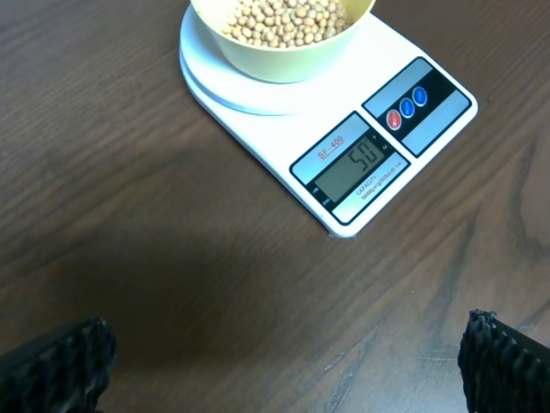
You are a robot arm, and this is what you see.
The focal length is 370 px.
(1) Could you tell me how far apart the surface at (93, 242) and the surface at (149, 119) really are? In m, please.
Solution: I get 0.102 meters.
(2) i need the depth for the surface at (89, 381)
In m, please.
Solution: Looks like 0.087 meters.
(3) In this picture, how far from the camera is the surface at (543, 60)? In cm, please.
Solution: 29.9 centimeters.
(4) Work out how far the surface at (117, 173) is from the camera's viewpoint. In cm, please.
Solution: That's 27.6 centimeters.
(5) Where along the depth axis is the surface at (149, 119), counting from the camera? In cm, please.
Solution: That's 29.3 centimeters.
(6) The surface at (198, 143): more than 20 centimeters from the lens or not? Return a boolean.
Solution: True
